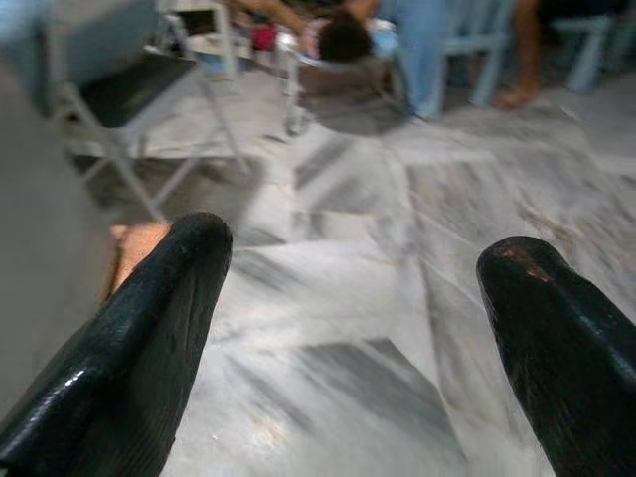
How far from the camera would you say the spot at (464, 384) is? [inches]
Approximately 32.9 in.
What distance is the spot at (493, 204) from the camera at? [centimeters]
About 119.6 cm.
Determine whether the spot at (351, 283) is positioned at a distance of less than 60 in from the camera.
yes
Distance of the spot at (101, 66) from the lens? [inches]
35.0 in, roughly.
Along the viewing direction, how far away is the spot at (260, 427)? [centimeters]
The depth is 78.7 cm.
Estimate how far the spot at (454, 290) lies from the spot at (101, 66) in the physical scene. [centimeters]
Looks like 97.6 cm.
